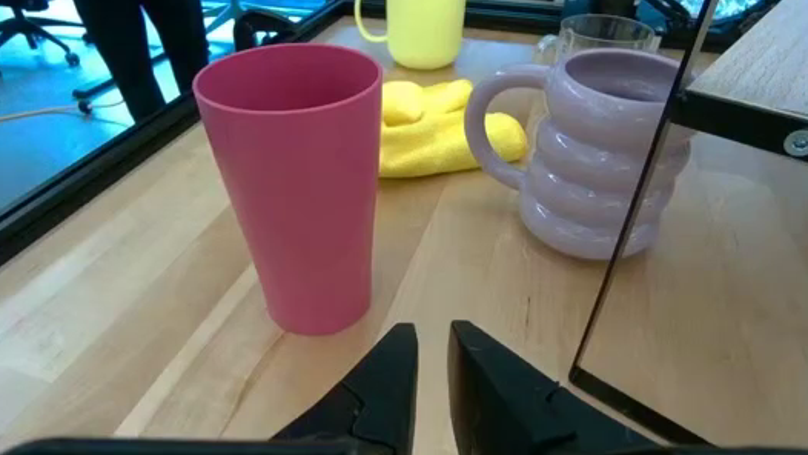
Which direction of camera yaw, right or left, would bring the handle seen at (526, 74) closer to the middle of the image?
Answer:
right
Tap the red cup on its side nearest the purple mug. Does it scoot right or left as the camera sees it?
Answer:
left
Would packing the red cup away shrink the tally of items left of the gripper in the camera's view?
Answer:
yes
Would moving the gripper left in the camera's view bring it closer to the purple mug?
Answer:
no
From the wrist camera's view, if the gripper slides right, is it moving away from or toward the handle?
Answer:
toward
